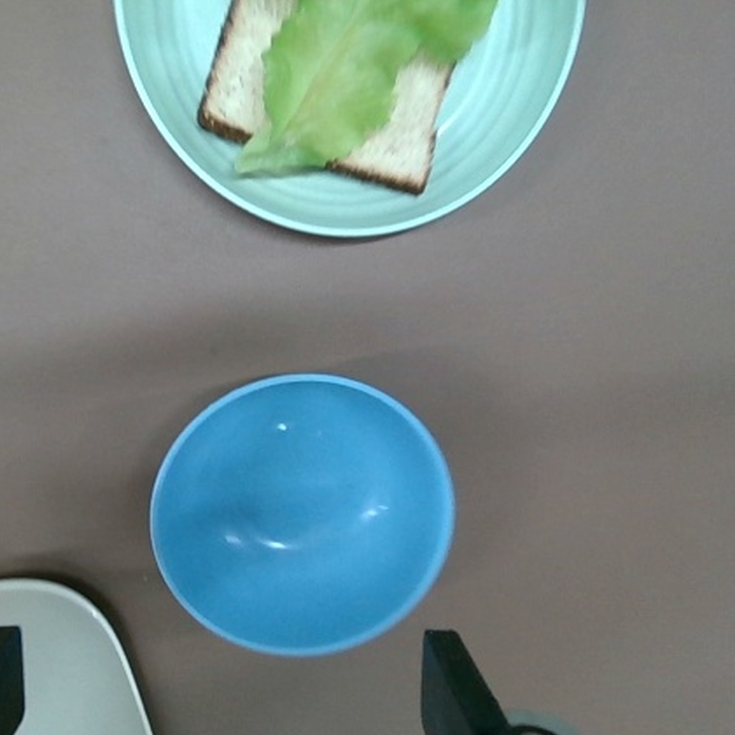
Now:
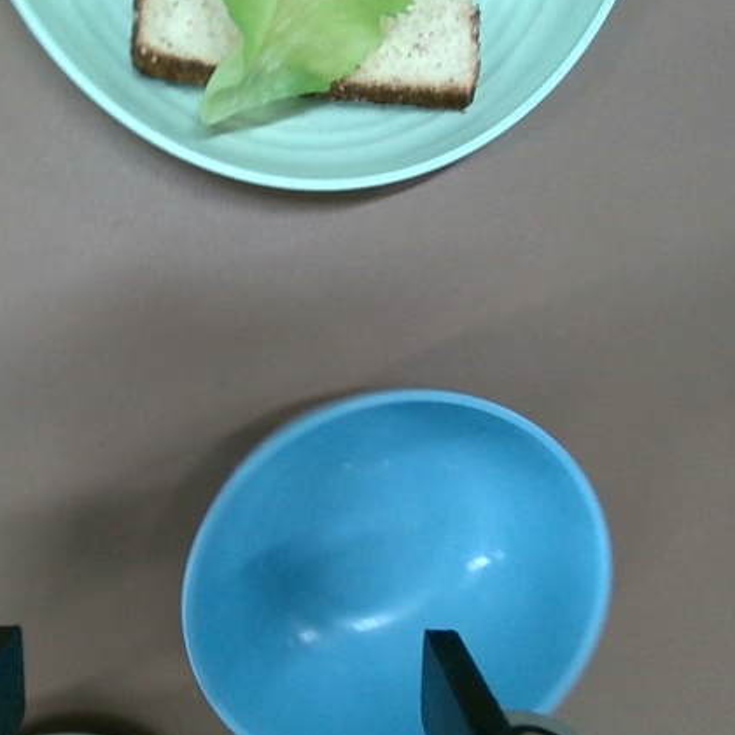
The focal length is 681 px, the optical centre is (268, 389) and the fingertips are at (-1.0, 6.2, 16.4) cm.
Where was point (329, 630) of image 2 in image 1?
[255, 546]
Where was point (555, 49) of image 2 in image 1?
[487, 167]
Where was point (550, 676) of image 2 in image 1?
[400, 595]
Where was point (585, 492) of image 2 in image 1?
[440, 468]
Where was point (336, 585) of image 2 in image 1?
[265, 515]
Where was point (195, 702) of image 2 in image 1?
[140, 582]
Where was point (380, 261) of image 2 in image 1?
[342, 289]
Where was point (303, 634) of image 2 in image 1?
[235, 544]
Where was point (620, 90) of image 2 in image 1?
[533, 203]
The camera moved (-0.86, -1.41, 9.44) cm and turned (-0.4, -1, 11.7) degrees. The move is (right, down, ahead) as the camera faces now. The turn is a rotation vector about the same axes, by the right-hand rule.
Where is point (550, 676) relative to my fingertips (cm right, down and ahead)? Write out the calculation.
In image 1: (400, 595)
Lens distortion: small
With the camera's turn undone = (400, 595) rotated by (0.4, 1, -11.7) degrees = (451, 558)
Disparity in y = 558 - 676 = -118 px
Pixels from centre = 558 - 389 = 169 px
Depth = (focal length × move down - pixels from centre × move ahead) / disparity = (681 × (-1.41) - 169 × 9.44) / (-118) = (-960.21 - 1595.36) / (-118) = -2555.57 / (-118) = 21.7 cm
Right of the camera ≈ 9.1 cm
Down from the camera ≈ 9.3 cm
Offset = (right, down, depth) - fingertips = (9.1, 9.3, 21.7) - (-1.0, 6.2, 16.4) = (10.1, 3.1, 5.3) cm
If I closed now, would that point be between the fingertips? no
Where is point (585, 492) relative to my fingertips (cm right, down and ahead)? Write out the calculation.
In image 1: (440, 468)
Lens distortion: small
With the camera's turn undone = (440, 468) rotated by (0.4, 1, -11.7) degrees = (465, 426)
Disparity in x = 465 - 585 = -120 px
Pixels from centre = 465 - 268 = 197 px
Depth = (focal length × move right - pixels from centre × move ahead) / disparity = (681 × (-0.86) - 197 × 9.44) / (-120) = (-585.66 - 1859.68) / (-120) = -2445.34 / (-120) = 20.4 cm
Right of the camera = (x - centre x) × depth / focal length = (585 - 268) × 20.4 / 681 = 9.5 cm
Down from the camera = (y - centre y) × depth / focal length = (492 - 389) × 20.4 / 681 = 3.1 cm
Offset = (right, down, depth) - fingertips = (9.5, 3.1, 20.4) - (-1.0, 6.2, 16.4) = (10.5, -3.1, 4.0) cm
If I closed now, would that point be between the fingertips? no
